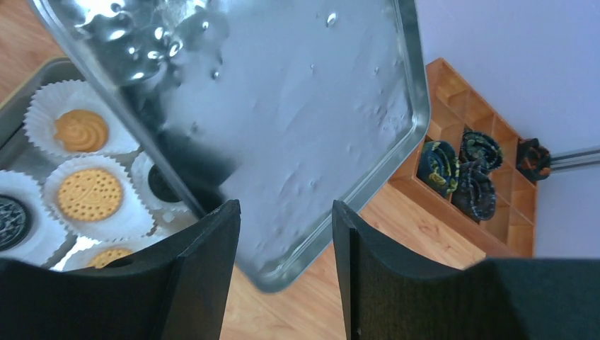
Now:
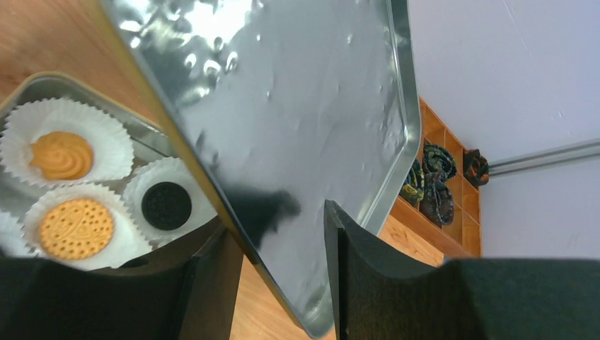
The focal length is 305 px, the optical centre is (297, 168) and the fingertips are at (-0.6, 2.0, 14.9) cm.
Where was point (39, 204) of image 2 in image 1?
[59, 171]
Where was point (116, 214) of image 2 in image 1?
[126, 185]
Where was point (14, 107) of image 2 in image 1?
[39, 87]
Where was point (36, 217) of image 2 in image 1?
[55, 182]
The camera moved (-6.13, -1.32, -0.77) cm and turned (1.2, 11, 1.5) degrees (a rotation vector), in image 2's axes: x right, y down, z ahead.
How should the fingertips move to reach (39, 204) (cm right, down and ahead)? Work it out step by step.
In image 1: (59, 171)
Lens distortion: small
Corrected for the turn = (59, 171) rotated by (-1.2, -11, -1.5) degrees = (-53, 187)
Shift in x = -53 − 39 = -92 px
Pixels from centre = -53 − 297 = -350 px
Depth = (focal length × move right − pixels from centre × move ahead) / shift = (305 × (-6.13) − (-350) × (-0.77)) / (-92) = (-1869.65 − 269.5) / (-92) = -2139.15 / (-92) = 23.3 cm
Right of the camera ≈ -19.9 cm
Down from the camera ≈ 2.8 cm
Offset = (right, down, depth) − fingertips = (-19.9, 2.8, 23.3) − (-0.6, 2.0, 14.9) = (-19.3, 0.8, 8.4) cm
Would closing now pinch that exact spot? no
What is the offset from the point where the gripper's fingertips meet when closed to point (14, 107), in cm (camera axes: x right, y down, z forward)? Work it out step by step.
In image 1: (39, 87)
Lens distortion: small
Corrected for the turn = (39, 87) rotated by (-1.2, -11, -1.5) degrees = (-83, 86)
Shift in x = -83 − 14 = -97 px
Pixels from centre = -83 − 297 = -380 px
Depth = (focal length × move right − pixels from centre × move ahead) / shift = (305 × (-6.13) − (-380) × (-0.77)) / (-97) = (-1869.65 − 292.6) / (-97) = -2162.25 / (-97) = 22.3 cm
Right of the camera ≈ -20.9 cm
Down from the camera ≈ -4.5 cm
Offset = (right, down, depth) − fingertips = (-20.9, -4.5, 22.3) − (-0.6, 2.0, 14.9) = (-20.3, -6.5, 7.4) cm
Would closing now pinch that exact spot? no
